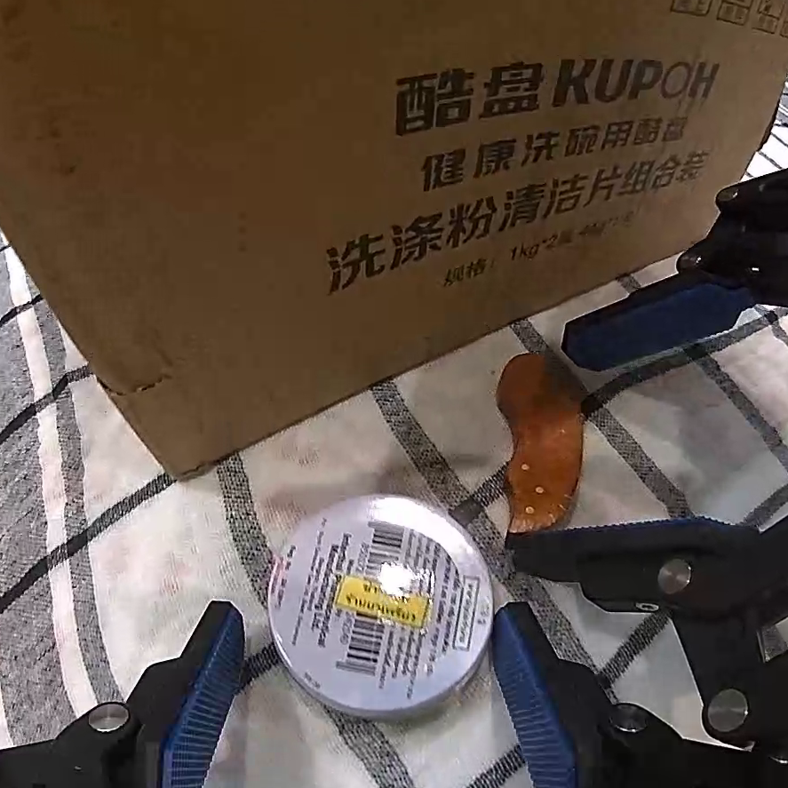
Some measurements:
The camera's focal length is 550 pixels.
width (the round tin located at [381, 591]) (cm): 5
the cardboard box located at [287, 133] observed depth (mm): 74
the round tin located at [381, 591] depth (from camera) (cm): 11
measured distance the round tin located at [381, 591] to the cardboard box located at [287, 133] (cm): 9
